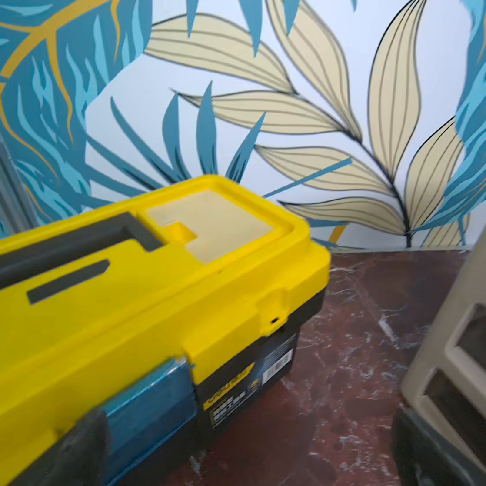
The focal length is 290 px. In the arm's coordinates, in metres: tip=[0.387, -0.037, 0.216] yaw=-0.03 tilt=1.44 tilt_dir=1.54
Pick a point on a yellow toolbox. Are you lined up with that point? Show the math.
Yellow toolbox: pixel (58, 313)
Spot straight below the gripper: (246, 459)
Offset right in the image ≈ -0.105 m
Offset up in the image ≈ 0.067 m
Image right, in the arm's axes = (cos(yaw), sin(yaw)) = (cos(-0.03), sin(-0.03)) = (1.000, -0.030)
Image up, in the arm's axes = (-sin(yaw), cos(yaw)) = (0.030, 1.000)
Move = offset right × image right + offset up × image up = -0.105 × (1.000, -0.030) + 0.067 × (0.030, 1.000) = (-0.103, 0.070) m
Target = tip + move = (0.387, -0.037) + (-0.103, 0.070) = (0.284, 0.033) m
Length of the move = √((-0.103)² + 0.070²) = 0.125 m
Lined up (within 0.02 m)? 0.125 ≥ 0.02, so no
